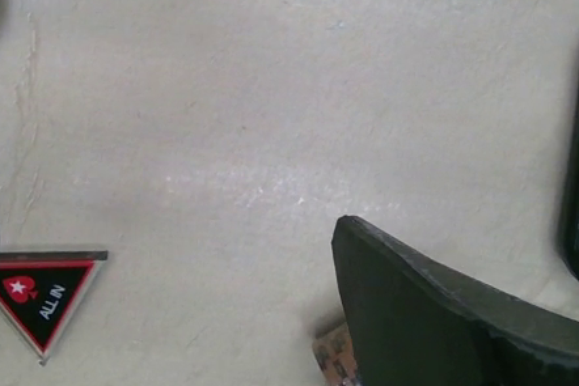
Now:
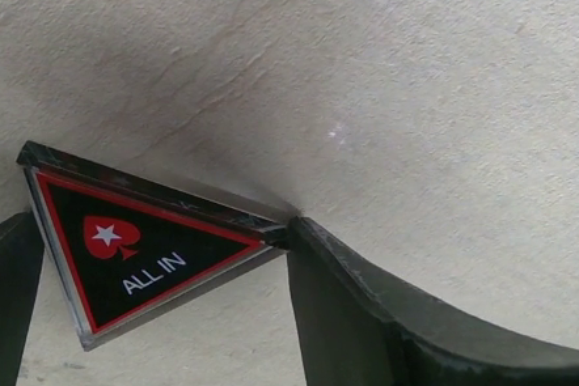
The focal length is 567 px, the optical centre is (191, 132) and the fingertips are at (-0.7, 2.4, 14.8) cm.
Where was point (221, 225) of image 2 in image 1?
[64, 264]
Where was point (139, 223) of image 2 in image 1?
[30, 274]
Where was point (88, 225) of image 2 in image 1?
[6, 285]
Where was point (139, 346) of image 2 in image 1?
[77, 360]
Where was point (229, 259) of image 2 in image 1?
[84, 278]
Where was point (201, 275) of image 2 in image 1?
[76, 293]
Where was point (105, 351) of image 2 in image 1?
[61, 371]
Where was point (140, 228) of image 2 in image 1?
[32, 277]
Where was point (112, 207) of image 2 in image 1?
[14, 271]
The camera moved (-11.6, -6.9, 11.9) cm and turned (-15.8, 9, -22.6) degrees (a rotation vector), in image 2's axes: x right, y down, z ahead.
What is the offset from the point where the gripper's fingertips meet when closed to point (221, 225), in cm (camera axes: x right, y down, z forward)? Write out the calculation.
Match in image 1: (64, 264)
Lens distortion: small
Without the rotation = (64, 264) rotated by (15.8, -9, 22.6) degrees = (-42, 33)
Shift in x = -42 − 221 = -263 px
Pixels from centre = -42 − 191 = -233 px
Depth = (focal length × move right − pixels from centre × move ahead) ÷ shift = (567 × (-11.6) − (-233) × 11.9) ÷ (-263) = (-6577.2 − (-2772.7)) ÷ (-263) = -3804.5 ÷ (-263) = 14.5 cm
Right of the camera = (x − centre x) × depth ÷ focal length = (221 − 191) × 14.5 ÷ 567 = 0.8 cm
Down from the camera = (y − centre y) × depth ÷ focal length = (225 − 132) × 14.5 ÷ 567 = 2.4 cm
Offset = (right, down, depth) − fingertips = (0.8, 2.4, 14.5) − (-0.7, 2.4, 14.8) = (1.5, 0.0, -0.3) cm
Between the fingers? yes
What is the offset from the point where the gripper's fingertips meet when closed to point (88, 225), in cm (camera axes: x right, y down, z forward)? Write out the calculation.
Match in image 1: (6, 285)
Lens distortion: small
Without the rotation = (6, 285) rotated by (15.8, -9, 22.6) degrees = (-110, 29)
Shift in x = -110 − 88 = -198 px
Pixels from centre = -110 − 191 = -301 px
Depth = (focal length × move right − pixels from centre × move ahead) ÷ shift = (567 × (-11.6) − (-301) × 11.9) ÷ (-198) = (-6577.2 − (-3581.9)) ÷ (-198) = -2995.3 ÷ (-198) = 15.1 cm
Right of the camera = (x − centre x) × depth ÷ focal length = (88 − 191) × 15.1 ÷ 567 = -2.7 cm
Down from the camera = (y − centre y) × depth ÷ focal length = (225 − 132) × 15.1 ÷ 567 = 2.5 cm
Offset = (right, down, depth) − fingertips = (-2.7, 2.5, 15.1) − (-0.7, 2.4, 14.8) = (-2.0, 0.1, 0.3) cm
Between the fingers? maybe
